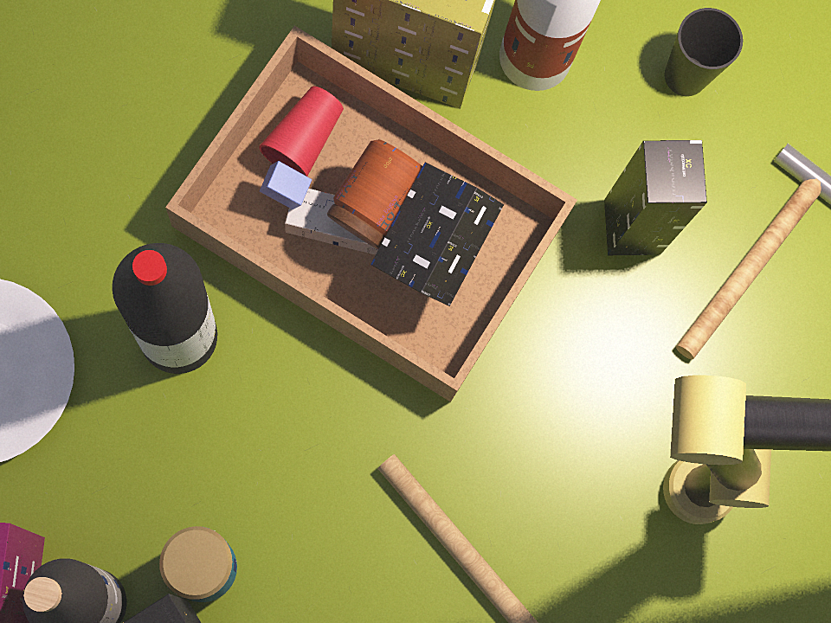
Along the camera's viewing axis, the box at pixel (655, 197) is 1.50 m out.
Relative to the camera, the point at (763, 189) sits at a depth of 1.73 m.
Between the bottle at pixel (73, 594) and the jar at pixel (374, 192), the one more in the foreground is the bottle.
